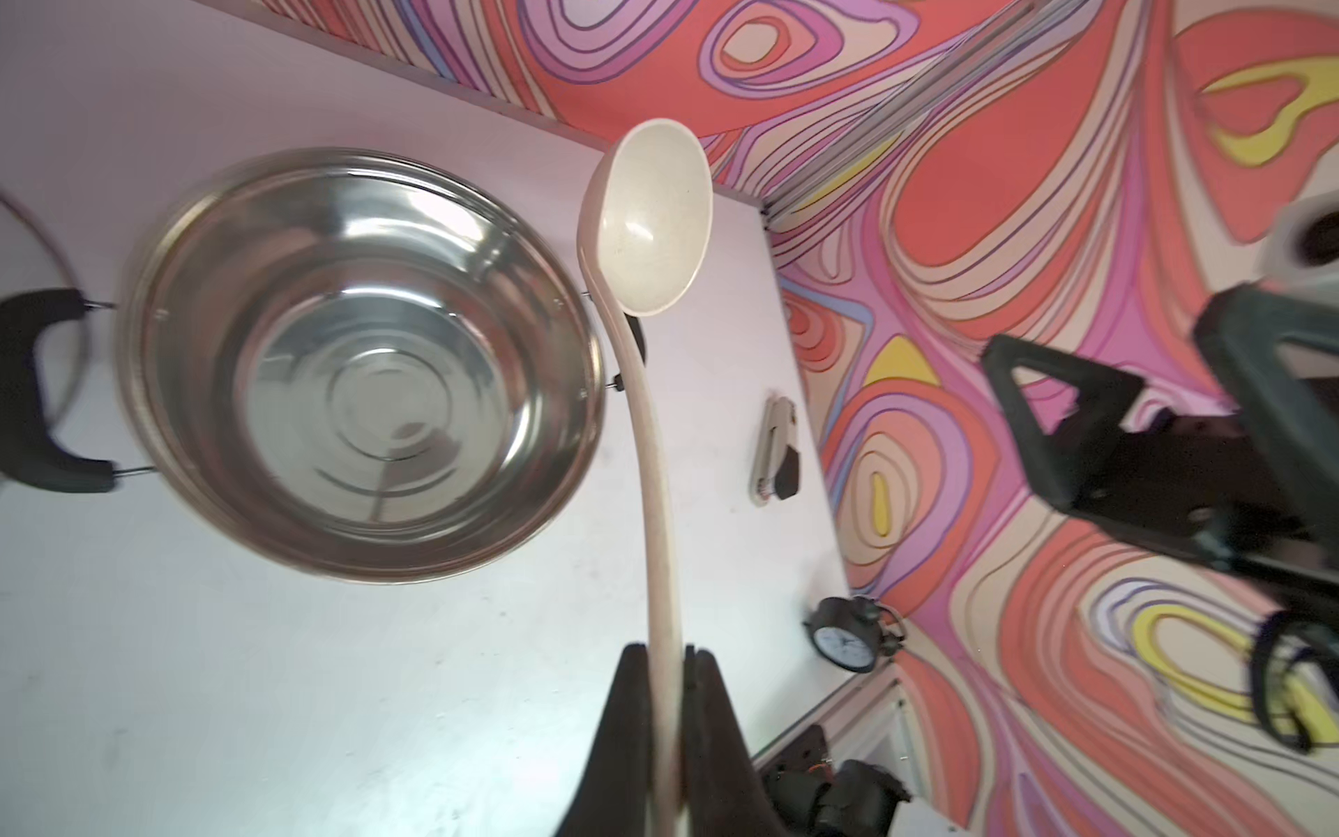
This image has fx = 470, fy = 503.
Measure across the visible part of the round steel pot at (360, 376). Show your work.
True size ~ 24.6 cm
Edge pixels: (290, 564), (429, 167)
Size in the image = sqrt((429 - 290)**2 + (564 - 167)**2) = 421 px
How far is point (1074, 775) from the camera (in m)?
0.566
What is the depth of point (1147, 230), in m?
0.505
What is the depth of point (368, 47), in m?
0.455
